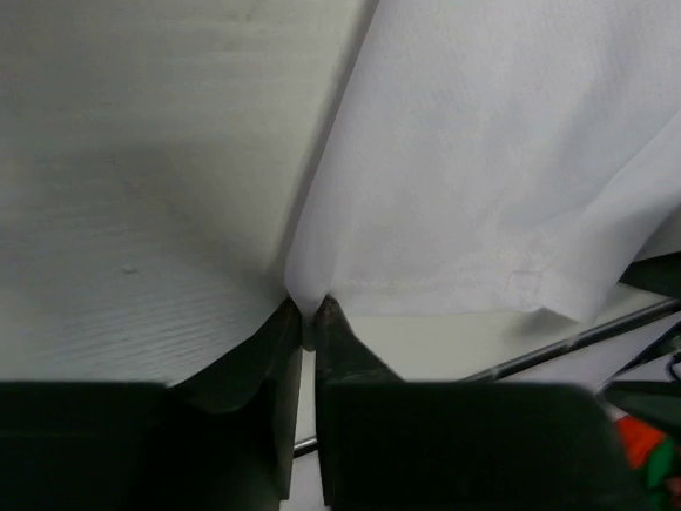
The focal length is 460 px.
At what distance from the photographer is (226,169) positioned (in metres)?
0.105

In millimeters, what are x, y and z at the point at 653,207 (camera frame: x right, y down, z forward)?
(146, -22, 217)

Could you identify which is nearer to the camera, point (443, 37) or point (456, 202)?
point (443, 37)

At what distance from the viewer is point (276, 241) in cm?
12.7

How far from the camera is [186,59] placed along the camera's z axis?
0.281 feet

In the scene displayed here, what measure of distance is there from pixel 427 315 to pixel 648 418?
4.50 inches

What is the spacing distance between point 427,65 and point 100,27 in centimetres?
7.0

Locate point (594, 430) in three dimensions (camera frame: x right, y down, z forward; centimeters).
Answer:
(1.9, 1.3, 3.4)

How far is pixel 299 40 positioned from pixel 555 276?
17.8 cm

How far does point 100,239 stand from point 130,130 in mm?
28

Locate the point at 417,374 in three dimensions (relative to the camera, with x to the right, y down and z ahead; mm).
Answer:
(38, 58, 228)

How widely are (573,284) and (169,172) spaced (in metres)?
0.212

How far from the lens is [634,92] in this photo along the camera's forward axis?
0.153 meters

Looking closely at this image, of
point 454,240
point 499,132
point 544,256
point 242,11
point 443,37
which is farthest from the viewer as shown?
point 544,256

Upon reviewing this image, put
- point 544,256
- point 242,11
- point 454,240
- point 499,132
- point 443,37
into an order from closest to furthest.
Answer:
1. point 242,11
2. point 443,37
3. point 499,132
4. point 454,240
5. point 544,256

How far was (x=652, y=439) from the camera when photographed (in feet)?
2.100

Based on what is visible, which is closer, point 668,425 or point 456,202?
point 456,202

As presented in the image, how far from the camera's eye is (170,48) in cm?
8.3

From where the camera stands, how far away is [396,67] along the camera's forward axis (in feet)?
0.348

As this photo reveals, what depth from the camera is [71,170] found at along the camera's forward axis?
3.53 inches

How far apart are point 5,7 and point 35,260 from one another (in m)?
0.052

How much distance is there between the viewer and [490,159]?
0.470 ft

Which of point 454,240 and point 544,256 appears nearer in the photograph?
point 454,240
